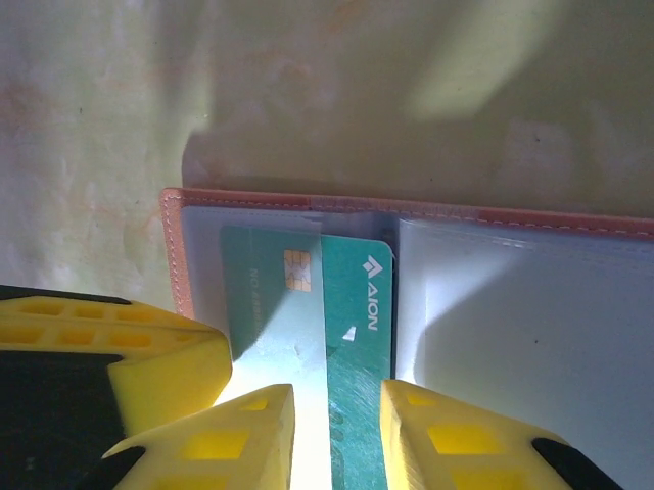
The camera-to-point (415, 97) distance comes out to nine centimetres.
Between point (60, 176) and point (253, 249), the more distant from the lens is point (60, 176).
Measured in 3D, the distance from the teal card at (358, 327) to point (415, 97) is six centimetres.
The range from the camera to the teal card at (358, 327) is ten centimetres.
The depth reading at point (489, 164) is nine centimetres.
